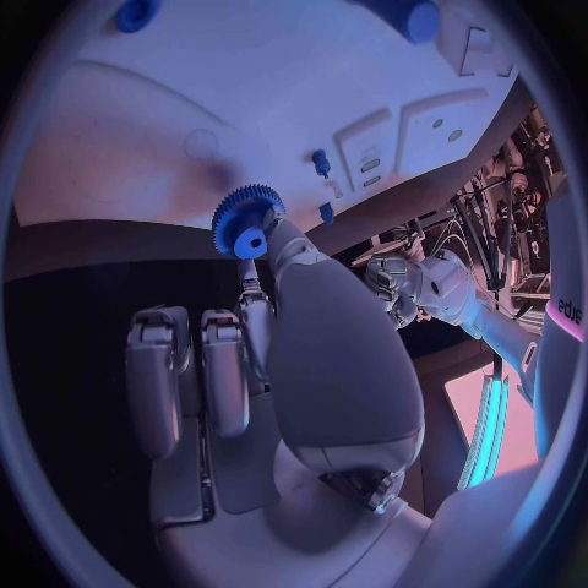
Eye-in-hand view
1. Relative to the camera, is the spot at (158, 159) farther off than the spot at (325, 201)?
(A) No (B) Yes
A
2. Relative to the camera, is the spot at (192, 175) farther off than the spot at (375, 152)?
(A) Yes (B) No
B
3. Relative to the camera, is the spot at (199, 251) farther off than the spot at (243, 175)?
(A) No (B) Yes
B
